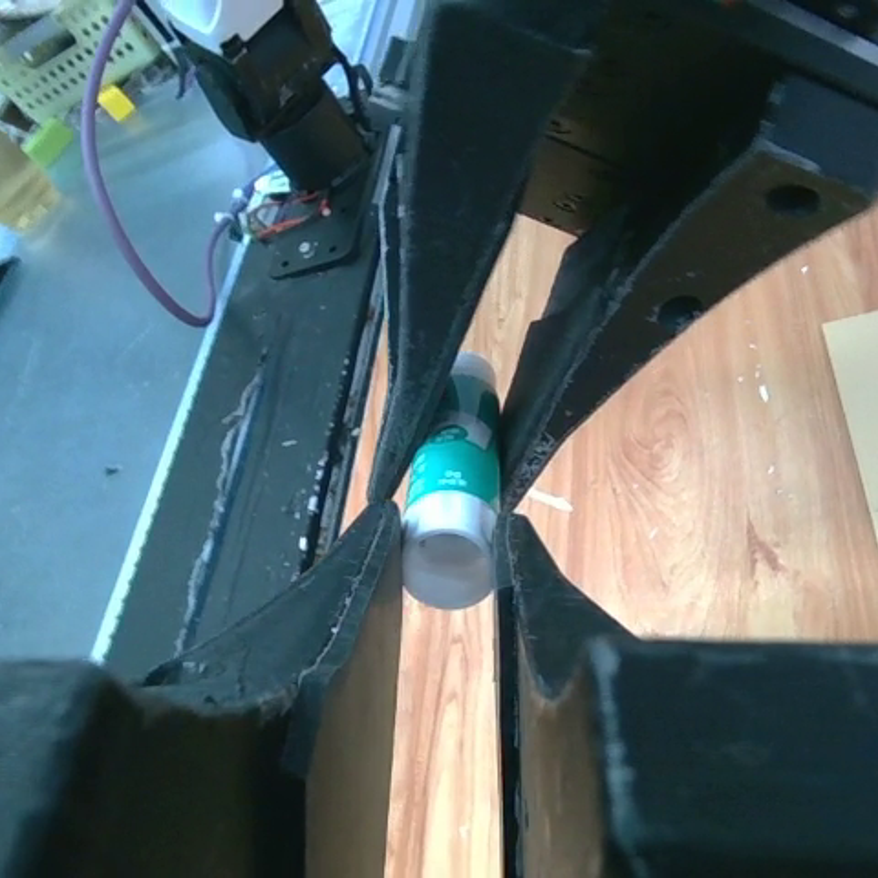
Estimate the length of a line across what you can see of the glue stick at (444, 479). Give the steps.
Real size ~ 1.7 cm
Opposite edges: (411, 477), (498, 483)
Apparent size = sqrt((498 - 411)**2 + (483 - 477)**2) = 87 px
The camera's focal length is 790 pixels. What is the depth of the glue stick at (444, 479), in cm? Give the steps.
Depth = focal length * real size / apparent size = 790 * 1.7 / 87 = 15.4 cm
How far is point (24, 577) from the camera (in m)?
0.492
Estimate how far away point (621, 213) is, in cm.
15.6
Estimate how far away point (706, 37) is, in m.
0.105
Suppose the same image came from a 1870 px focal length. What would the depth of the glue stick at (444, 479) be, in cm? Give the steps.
Depth = focal length * real size / apparent size = 1870 * 1.7 / 87 = 36.5 cm
